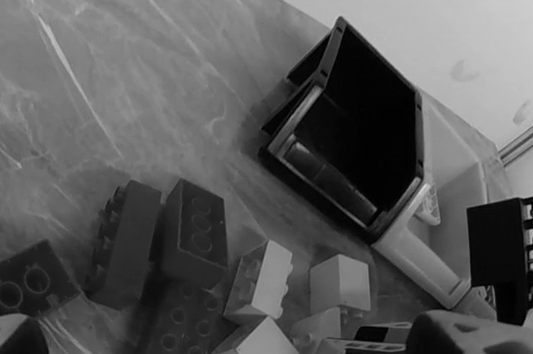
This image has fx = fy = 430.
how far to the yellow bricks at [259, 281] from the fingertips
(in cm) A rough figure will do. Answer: Around 15 centimetres.
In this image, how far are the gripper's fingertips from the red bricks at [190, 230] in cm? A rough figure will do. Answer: Around 14 centimetres.
